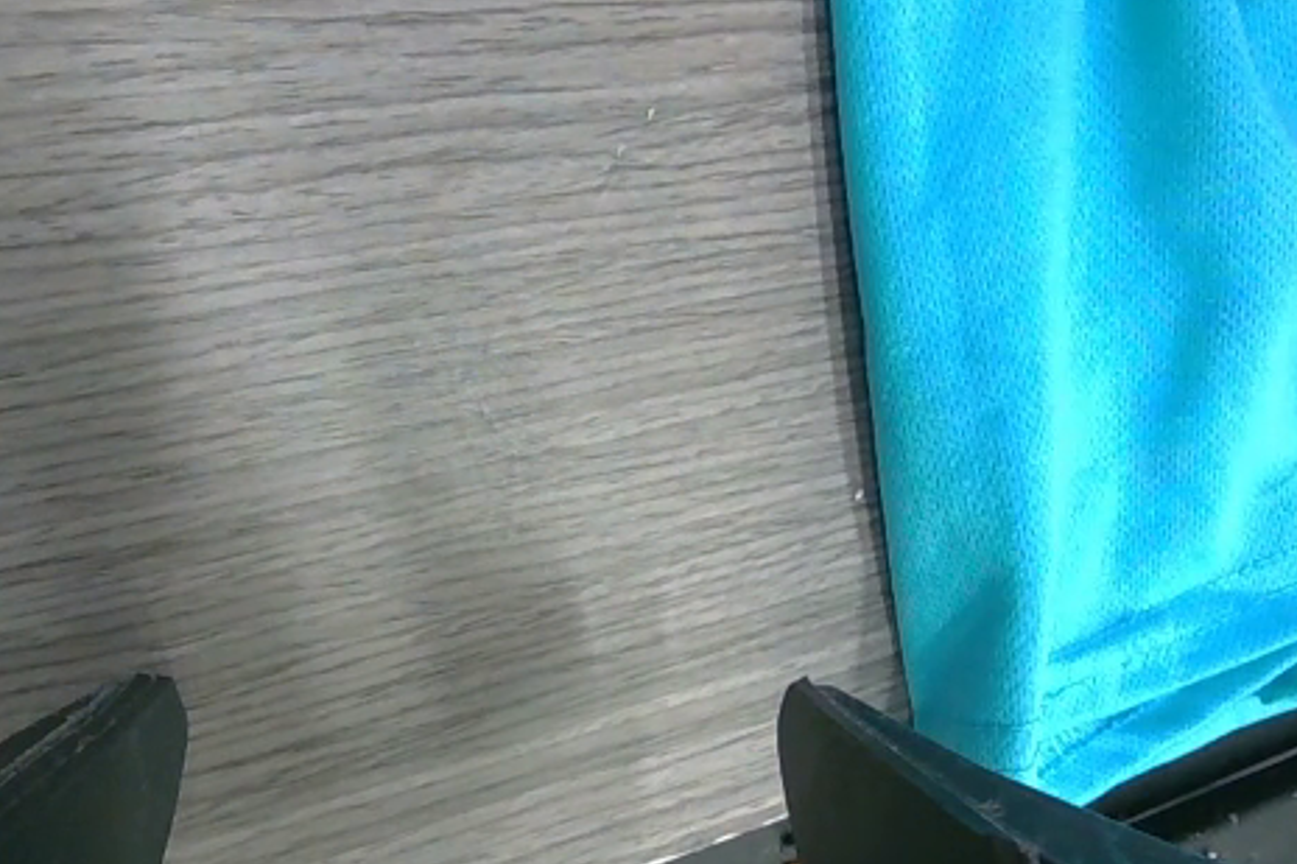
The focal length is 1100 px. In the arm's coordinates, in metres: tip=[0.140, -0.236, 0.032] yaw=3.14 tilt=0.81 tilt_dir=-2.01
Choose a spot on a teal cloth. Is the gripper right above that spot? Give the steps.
Teal cloth: at (1119, 124)
Spot straight below the gripper: (424, 678)
Offset right in the image ≈ 0.122 m
Offset up in the image ≈ 0.089 m
Image right, in the arm's axes = (cos(yaw), sin(yaw)) = (cos(3.14), sin(3.14)) = (-1.000, 0.002)
Image up, in the arm's axes = (-sin(yaw), cos(yaw)) = (-0.002, -1.000)
Move = offset right * image right + offset up * image up = 0.122 * (-1.000, 0.002) + 0.089 * (-0.002, -1.000) = (-0.122, -0.089) m
New position = tip + move = (0.140, -0.236) + (-0.122, -0.089) = (0.018, -0.325) m
Distance to move = sqrt((-0.122)^2 + (-0.089)^2) = 0.151 m
Lined up (within 0.02 m)? 0.151 >= 0.02, so no
